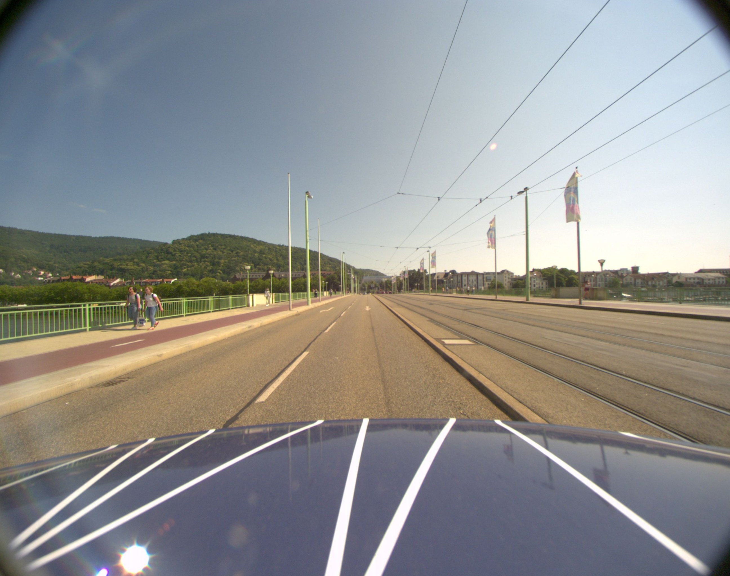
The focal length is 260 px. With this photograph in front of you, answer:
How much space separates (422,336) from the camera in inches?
322

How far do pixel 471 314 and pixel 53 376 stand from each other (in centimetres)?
1516

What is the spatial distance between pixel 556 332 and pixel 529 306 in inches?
545

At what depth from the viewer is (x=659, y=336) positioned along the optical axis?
7967 mm

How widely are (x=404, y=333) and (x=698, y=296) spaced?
1965 cm

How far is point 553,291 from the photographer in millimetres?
27077

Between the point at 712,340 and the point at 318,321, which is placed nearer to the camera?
the point at 712,340

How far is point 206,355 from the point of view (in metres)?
7.07

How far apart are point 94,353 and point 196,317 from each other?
340 inches

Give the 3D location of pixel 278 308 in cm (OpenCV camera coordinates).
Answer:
(-728, 145, 2126)

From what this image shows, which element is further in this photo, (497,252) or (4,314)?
(497,252)

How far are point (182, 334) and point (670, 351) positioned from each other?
1414 cm

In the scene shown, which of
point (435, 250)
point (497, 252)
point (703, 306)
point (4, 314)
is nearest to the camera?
point (4, 314)

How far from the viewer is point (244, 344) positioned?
330 inches

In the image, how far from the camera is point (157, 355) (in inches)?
251

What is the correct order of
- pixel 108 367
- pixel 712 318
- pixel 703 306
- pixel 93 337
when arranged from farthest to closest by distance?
pixel 703 306, pixel 712 318, pixel 93 337, pixel 108 367

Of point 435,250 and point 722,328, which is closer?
point 722,328

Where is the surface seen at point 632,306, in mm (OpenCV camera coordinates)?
(17027, 1031, 16425)

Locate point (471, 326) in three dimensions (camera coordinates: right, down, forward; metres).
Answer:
(4.19, 1.41, 10.19)

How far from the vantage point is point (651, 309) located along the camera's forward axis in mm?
14554

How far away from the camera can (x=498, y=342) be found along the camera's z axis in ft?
23.6

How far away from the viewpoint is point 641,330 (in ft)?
29.7

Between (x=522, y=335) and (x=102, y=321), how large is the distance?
15.1 metres
